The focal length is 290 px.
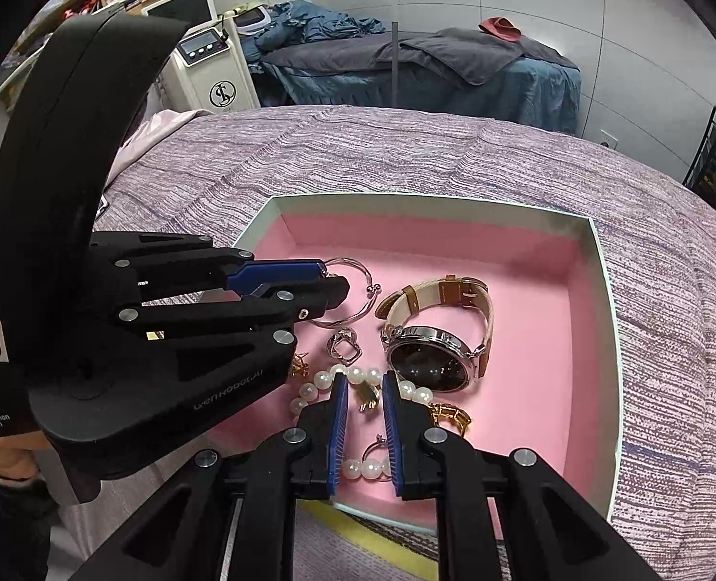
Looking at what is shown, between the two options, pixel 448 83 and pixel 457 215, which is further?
pixel 448 83

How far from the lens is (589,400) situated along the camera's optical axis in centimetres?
8.8

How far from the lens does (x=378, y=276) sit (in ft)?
0.601

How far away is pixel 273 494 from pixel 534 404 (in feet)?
0.400

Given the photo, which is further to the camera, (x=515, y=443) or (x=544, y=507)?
(x=515, y=443)

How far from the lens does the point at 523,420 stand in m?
0.112

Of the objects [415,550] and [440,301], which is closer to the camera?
[415,550]

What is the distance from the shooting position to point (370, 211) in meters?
0.169

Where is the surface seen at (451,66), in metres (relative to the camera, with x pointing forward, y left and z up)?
(0.534, -0.222, 0.554)

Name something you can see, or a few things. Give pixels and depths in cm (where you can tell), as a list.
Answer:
- pink-lined box [601,289]: 9.6 cm
- pearl bracelet [315,387]
- white machine [210,65]
- tan strap [480,300]: 14.4 cm
- silver bangle [363,270]
- silver ring [344,346]

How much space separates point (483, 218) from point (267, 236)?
13.5cm

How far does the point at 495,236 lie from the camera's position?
0.490 feet

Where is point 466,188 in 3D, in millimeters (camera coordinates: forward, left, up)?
(216, -87, 84)

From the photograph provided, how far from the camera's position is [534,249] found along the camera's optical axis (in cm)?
14.3

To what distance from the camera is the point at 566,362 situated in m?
0.121

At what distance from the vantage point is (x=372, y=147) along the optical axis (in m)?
0.290

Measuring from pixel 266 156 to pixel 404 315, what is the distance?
27.4cm
